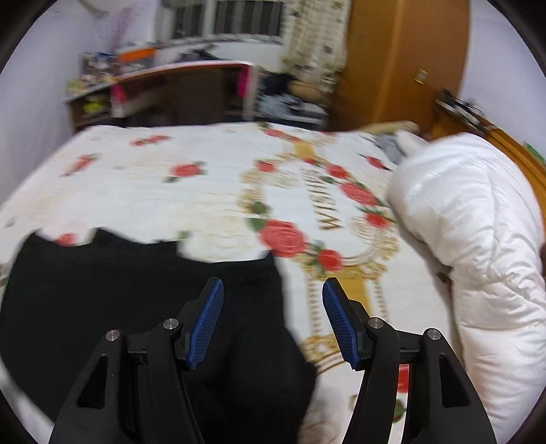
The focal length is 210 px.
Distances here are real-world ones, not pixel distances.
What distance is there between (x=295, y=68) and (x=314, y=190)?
123.0 centimetres

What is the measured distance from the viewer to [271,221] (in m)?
0.427

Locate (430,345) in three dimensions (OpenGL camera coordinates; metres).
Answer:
(0.061, -0.044, -0.053)

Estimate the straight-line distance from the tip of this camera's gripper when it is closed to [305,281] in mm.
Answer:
222

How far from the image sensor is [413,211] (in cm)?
38.9

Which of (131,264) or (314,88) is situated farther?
(314,88)

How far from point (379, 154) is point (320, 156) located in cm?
32.6

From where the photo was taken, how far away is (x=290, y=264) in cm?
35.8

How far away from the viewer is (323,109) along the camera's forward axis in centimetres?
121.6

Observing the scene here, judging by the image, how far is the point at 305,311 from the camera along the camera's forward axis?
0.300 meters

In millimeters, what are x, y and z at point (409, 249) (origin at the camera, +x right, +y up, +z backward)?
(325, -48, -417)

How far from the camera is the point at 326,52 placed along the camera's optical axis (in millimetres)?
1039

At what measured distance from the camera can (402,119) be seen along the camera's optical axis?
2.636 ft

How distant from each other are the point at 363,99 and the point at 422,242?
2.930ft

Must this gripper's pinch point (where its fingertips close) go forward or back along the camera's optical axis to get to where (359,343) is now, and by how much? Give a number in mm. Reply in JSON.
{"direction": "back", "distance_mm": 65}

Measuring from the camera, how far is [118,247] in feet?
0.926

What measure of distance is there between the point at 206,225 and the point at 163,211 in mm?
113

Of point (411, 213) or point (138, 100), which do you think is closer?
point (411, 213)

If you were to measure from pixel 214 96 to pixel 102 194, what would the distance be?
1073 millimetres

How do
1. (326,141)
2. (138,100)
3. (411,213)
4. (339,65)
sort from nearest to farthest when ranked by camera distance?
1. (411,213)
2. (326,141)
3. (138,100)
4. (339,65)

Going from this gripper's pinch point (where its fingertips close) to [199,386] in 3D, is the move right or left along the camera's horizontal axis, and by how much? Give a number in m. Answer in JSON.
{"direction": "left", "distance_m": 0.082}

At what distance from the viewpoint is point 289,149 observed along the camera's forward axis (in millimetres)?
700

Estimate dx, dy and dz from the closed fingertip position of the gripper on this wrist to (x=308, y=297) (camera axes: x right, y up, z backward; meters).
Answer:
(0.057, -0.071, -0.188)

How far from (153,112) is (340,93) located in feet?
4.426

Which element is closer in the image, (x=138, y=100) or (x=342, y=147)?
(x=342, y=147)

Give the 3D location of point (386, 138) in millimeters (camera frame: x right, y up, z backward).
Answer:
(536, 423, -811)

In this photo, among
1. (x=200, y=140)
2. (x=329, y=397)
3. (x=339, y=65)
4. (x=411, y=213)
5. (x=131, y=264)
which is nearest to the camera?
(x=329, y=397)
